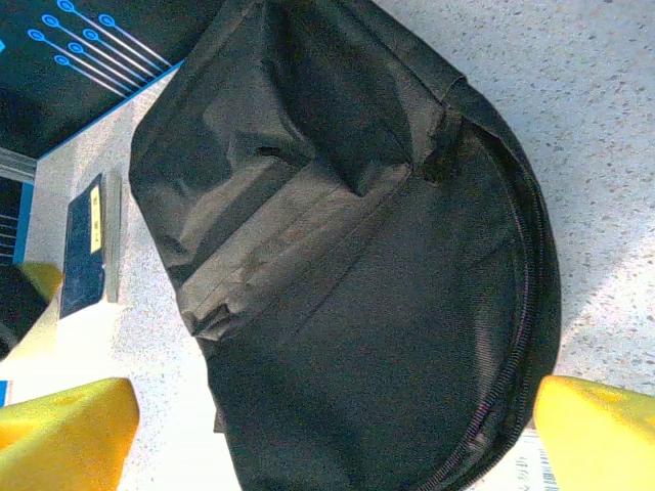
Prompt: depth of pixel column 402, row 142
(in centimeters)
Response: 27

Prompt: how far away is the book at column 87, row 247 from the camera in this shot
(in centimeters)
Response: 55

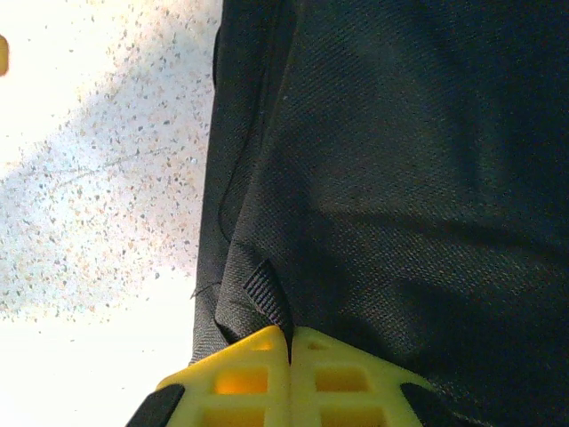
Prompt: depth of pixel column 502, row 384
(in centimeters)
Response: 9

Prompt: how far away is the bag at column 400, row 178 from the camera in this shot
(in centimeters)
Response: 10

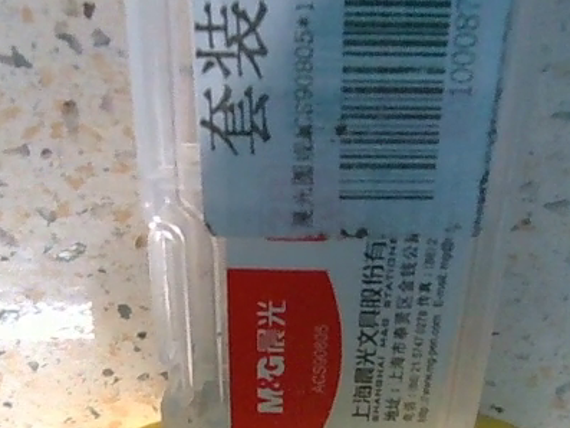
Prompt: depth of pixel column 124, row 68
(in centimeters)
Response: 7

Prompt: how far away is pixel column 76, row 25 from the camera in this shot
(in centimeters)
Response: 7

